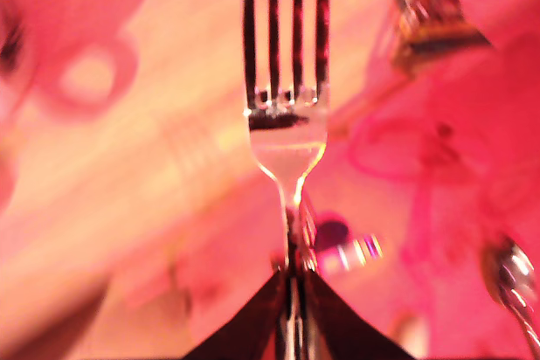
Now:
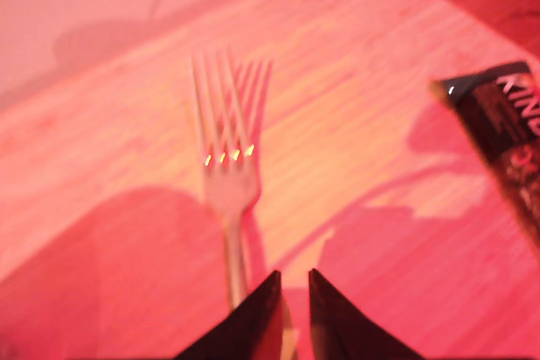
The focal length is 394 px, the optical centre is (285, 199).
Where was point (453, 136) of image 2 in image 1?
out of view
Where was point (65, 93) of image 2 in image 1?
out of view
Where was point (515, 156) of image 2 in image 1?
out of view
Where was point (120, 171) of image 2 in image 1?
out of view
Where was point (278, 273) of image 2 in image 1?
on the gripper
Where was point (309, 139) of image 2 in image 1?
out of view
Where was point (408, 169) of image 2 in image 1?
out of view
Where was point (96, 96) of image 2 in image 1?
out of view
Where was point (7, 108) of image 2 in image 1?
out of view
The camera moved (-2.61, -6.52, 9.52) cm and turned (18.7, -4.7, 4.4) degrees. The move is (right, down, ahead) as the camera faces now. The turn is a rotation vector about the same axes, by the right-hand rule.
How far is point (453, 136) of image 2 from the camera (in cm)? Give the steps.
Same point in image 1: out of view, so can't triangulate
Estimated depth ≈ 19.1 cm
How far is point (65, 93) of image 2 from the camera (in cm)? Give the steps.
Same point in image 1: out of view, so can't triangulate
Estimated depth ≈ 21.6 cm
